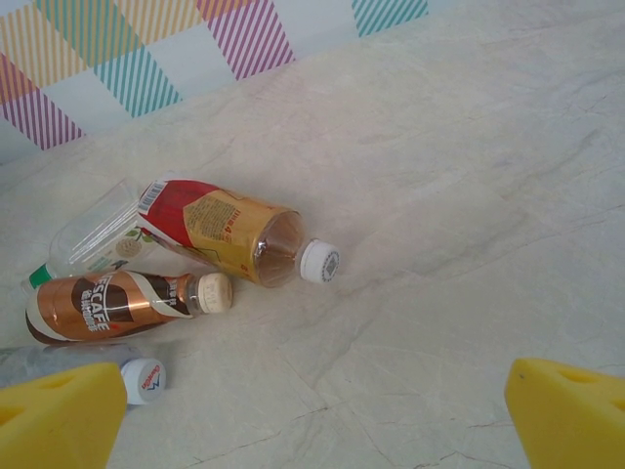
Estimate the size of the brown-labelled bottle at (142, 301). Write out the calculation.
Real span ≈ 16.7 cm
Edges: (25, 317), (230, 289)
Span in pixels = √((230 - 25)² + (317 - 289)²) = 207 px
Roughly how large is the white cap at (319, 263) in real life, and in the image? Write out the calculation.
Real span ≈ 2.8 cm
Edges: (313, 282), (326, 244)
Span in pixels = √((326 - 313)² + (282 - 244)²) = 40 px
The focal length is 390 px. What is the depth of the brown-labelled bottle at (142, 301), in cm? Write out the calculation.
Distance from the camera = focal length × real span / span in pixels = 390 × 16.7 / 207 = 31.5 cm
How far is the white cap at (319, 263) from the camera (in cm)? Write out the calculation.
Distance from the camera = focal length × real span / span in pixels = 390 × 2.8 / 40 = 27.3 cm
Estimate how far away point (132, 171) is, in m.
0.484
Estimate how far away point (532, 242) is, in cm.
27.0
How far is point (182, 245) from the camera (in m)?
0.313
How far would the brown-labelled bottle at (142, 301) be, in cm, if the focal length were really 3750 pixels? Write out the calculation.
Distance from the camera = focal length × real span / span in pixels = 3750 × 16.7 / 207 = 302.5 cm
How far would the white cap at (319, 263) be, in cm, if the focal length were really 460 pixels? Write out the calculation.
Distance from the camera = focal length × real span / span in pixels = 460 × 2.8 / 40 = 32.2 cm
